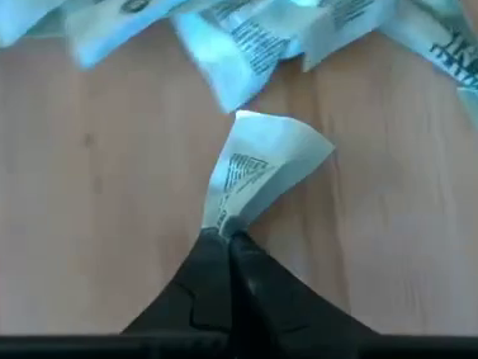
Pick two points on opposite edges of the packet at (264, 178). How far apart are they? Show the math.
Actual size ≈ 3.2 cm
Opposite edges: (244, 227), (291, 118)
Size in the image = √((291 - 244)² + (227 - 118)²) = 119 px
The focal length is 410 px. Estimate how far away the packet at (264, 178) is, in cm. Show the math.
Distance = focal length × actual size / size in the image = 410 × 3.2 / 119 = 11.0 cm
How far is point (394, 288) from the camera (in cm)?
11.2
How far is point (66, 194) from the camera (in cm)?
11.6
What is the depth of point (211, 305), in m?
0.068
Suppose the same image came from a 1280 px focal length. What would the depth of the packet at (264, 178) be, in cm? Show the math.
Distance = focal length × actual size / size in the image = 1280 × 3.2 / 119 = 34.4 cm
